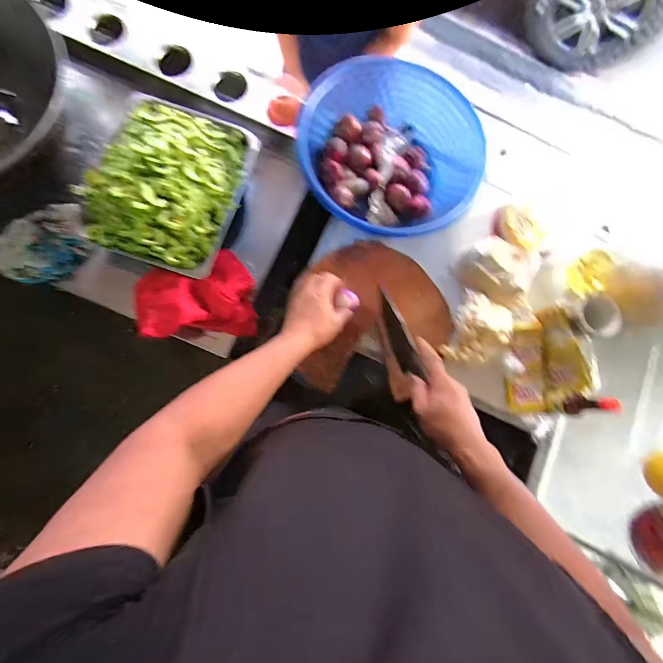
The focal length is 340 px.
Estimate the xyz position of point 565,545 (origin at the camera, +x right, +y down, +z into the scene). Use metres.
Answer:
(0.255, 0.233, 0.376)

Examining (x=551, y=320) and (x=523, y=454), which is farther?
(x=523, y=454)

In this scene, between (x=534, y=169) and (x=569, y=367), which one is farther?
(x=534, y=169)

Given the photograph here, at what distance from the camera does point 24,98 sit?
0.70 metres

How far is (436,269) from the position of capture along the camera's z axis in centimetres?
71.6

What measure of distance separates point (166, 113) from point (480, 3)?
92.12 inches

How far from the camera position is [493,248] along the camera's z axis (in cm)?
71.1

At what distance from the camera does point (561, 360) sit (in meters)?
0.69

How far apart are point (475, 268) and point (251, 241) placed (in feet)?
1.54

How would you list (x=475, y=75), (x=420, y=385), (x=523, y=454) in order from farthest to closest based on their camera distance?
(x=475, y=75), (x=523, y=454), (x=420, y=385)

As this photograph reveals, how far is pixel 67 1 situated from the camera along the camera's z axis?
71.8 cm

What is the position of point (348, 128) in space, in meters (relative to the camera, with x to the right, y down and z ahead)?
(0.035, -0.411, 0.699)

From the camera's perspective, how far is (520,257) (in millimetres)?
683

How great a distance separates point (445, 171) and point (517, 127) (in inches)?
82.06

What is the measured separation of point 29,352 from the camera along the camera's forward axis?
5.567 ft

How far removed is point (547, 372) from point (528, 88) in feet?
7.33

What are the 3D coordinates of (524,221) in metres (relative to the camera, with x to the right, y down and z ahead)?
(0.372, -0.211, 0.663)

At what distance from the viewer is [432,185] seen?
2.456 feet

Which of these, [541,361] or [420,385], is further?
[541,361]

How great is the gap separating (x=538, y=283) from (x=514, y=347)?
0.686 feet

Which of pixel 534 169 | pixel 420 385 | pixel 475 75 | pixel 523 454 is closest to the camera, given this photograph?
pixel 420 385

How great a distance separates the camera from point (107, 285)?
71.7 cm

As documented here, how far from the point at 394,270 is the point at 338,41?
0.89 meters
